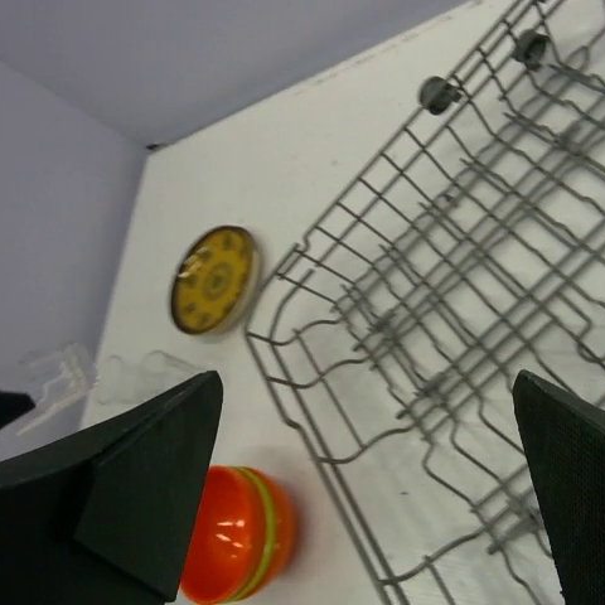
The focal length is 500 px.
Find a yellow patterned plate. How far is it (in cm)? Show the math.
Pixel: (216, 277)
Endpoints: (190, 333), (242, 228)
Size in pixels = sqrt((242 - 190)^2 + (333 - 228)^2) = 117 px
True size: about 14.9 cm
Depth = focal length * true size / size in pixels = 500 * 14.9 / 117 = 63.7 cm
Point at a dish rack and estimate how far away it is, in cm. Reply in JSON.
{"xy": [555, 223], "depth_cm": 41.1}
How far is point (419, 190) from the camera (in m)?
0.487
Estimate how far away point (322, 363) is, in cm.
52.0
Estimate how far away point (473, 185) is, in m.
0.474
